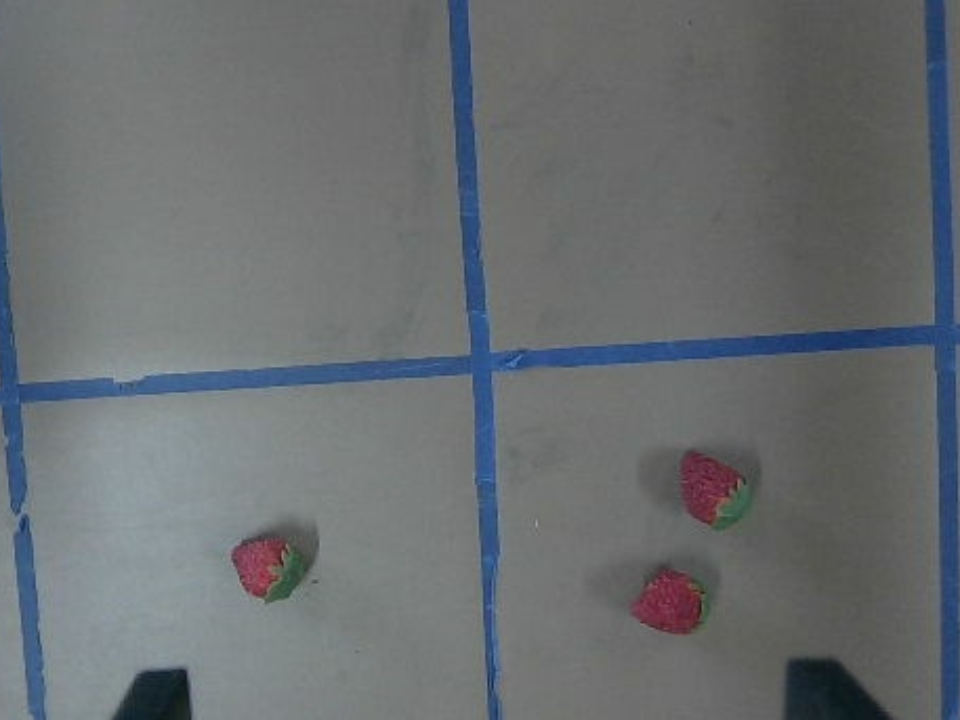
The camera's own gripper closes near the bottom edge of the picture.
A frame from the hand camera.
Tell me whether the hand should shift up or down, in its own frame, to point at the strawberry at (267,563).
You'd move down.
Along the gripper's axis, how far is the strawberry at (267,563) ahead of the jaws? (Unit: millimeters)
The strawberry at (267,563) is 315 millimetres ahead.
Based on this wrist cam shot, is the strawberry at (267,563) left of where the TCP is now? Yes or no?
Yes
